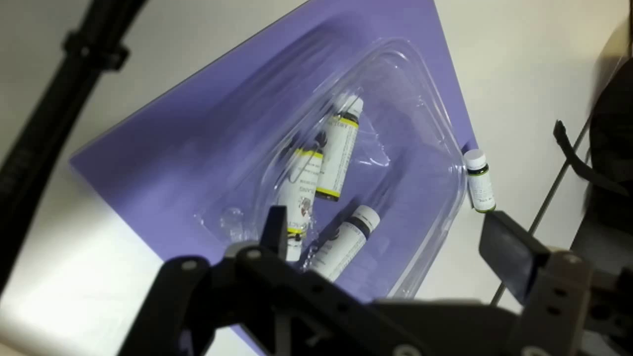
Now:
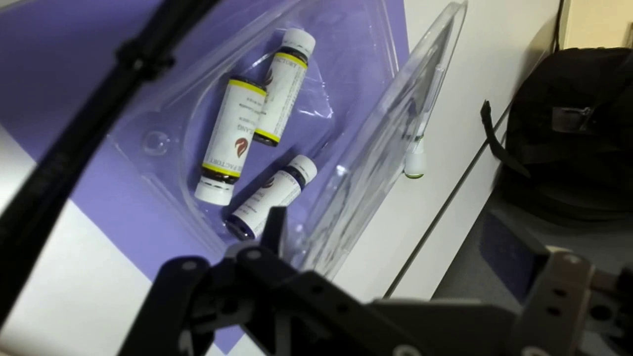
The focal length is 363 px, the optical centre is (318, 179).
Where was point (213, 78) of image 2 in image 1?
[276, 153]
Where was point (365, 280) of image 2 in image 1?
hidden
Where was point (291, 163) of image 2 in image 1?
[353, 214]
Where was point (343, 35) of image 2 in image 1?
[390, 90]
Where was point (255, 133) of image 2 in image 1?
[316, 192]
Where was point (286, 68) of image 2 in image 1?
[338, 129]
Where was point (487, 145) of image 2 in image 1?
[569, 167]
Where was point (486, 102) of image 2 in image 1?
[559, 121]
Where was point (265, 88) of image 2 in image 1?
[321, 150]
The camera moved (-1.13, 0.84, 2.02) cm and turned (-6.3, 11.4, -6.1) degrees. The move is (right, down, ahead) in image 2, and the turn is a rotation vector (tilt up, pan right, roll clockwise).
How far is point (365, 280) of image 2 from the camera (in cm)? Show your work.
Match in image 1: hidden, so can't triangulate
Estimated depth ≈ 45.4 cm
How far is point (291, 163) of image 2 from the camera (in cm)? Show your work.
Match in image 1: (353, 214)
Lens distortion: small
Without the rotation = (353, 214) rotated by (6.3, -11.4, 6.1) degrees = (279, 174)
Shift in x = 279 - 291 = -12 px
Pixels from centre = 279 - 318 = -39 px
Depth = (focal length · move right - pixels from centre · move ahead) / shift = (363 · (-1.13) - (-39) · 2.02) / (-12) = (-410.19 - (-78.78)) / (-12) = -331.41 / (-12) = 27.6 cm
